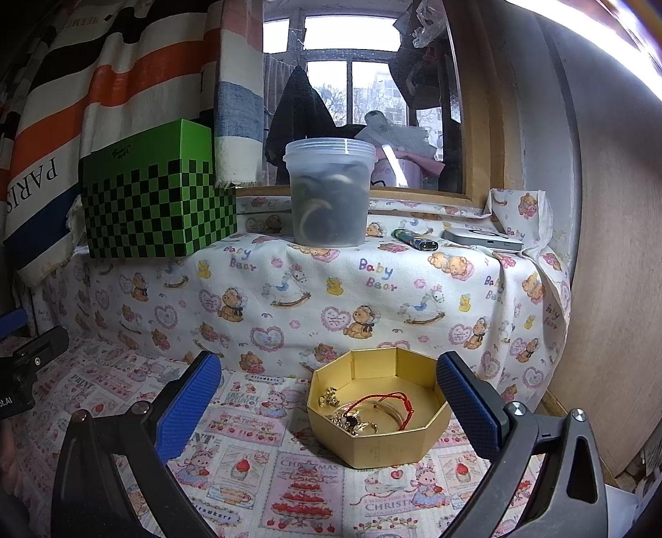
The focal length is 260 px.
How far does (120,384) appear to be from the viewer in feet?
0.656

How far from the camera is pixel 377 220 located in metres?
0.327

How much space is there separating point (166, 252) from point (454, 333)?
301mm

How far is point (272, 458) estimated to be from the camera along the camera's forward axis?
0.524ft

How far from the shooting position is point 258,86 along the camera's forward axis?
0.840 ft

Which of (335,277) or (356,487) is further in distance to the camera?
(335,277)

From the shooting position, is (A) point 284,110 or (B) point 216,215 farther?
(A) point 284,110

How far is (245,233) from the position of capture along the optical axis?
1.033 feet

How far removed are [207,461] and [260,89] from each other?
398 millimetres

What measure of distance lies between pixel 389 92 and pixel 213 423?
1.704 metres

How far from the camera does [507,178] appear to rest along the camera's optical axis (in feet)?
0.991

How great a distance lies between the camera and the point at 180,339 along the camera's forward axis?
26.7cm

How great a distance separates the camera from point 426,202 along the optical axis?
0.365m

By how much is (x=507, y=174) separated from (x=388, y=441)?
380mm

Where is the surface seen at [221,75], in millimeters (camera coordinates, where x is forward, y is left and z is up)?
(198, 115, 208)

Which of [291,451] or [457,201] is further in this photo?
[457,201]

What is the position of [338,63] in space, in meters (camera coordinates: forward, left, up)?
(1.264, -0.050, 1.316)

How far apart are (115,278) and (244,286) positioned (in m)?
0.195

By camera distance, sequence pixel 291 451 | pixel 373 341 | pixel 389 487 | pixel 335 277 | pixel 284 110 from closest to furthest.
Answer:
pixel 389 487 → pixel 291 451 → pixel 335 277 → pixel 373 341 → pixel 284 110

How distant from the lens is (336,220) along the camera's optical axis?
0.792 feet

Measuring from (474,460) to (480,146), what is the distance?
42.8cm

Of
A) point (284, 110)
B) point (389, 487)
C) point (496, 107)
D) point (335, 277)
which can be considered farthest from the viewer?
point (284, 110)

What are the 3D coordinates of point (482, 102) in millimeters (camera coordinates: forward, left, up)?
(313, -257, 286)
